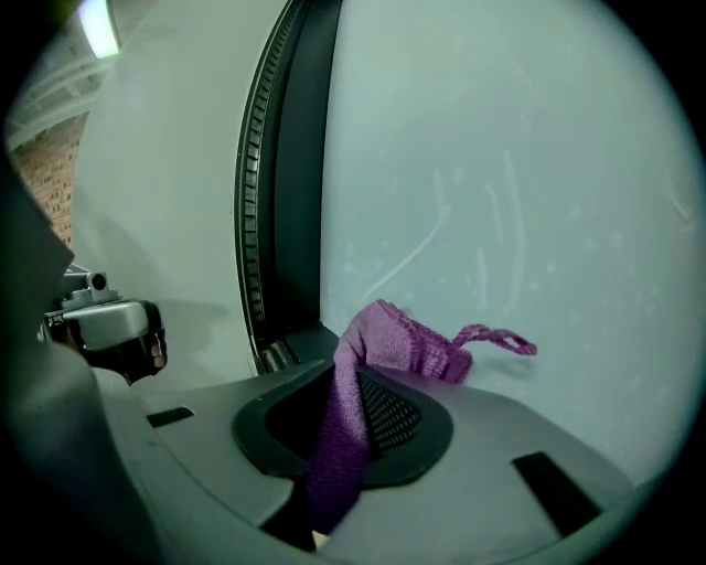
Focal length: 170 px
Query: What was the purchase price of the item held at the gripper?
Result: The photo cannot show that.
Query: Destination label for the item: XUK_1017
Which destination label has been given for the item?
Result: XUK_1017
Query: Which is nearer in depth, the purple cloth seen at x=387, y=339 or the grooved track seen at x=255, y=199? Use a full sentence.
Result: Looking at the purple cloth seen at x=387, y=339 and the grooved track seen at x=255, y=199, what sits nearer the lens is the purple cloth.
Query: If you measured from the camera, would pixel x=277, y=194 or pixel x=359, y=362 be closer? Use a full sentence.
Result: From the camera's viewpoint, the closer of pixel x=277, y=194 and pixel x=359, y=362 is pixel x=359, y=362.
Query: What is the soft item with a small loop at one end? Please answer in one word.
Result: Cloth
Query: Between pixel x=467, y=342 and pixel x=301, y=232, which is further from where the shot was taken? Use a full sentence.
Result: Of pixel x=301, y=232 and pixel x=467, y=342, the one sitting further away is pixel x=301, y=232.
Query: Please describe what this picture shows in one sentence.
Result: A fisheye view shows a grey gripper with a purple cloth hanging across its dark central opening, in front of a pale, smudged surface with a black ribbed strip beside it.
